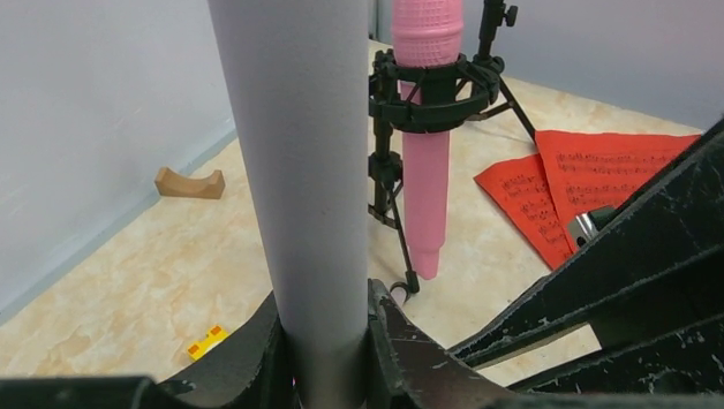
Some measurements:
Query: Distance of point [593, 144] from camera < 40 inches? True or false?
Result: true
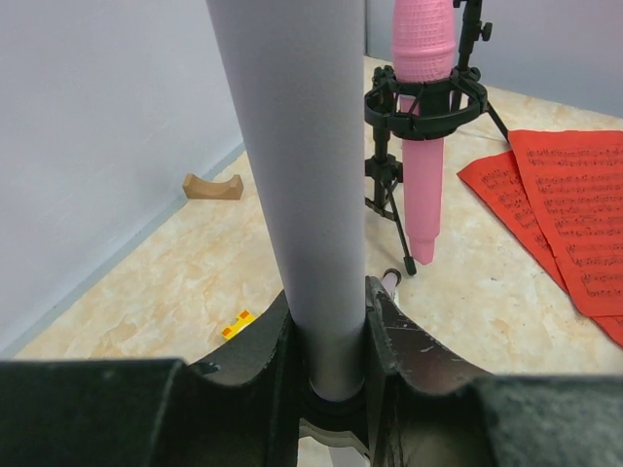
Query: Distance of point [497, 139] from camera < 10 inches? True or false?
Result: false
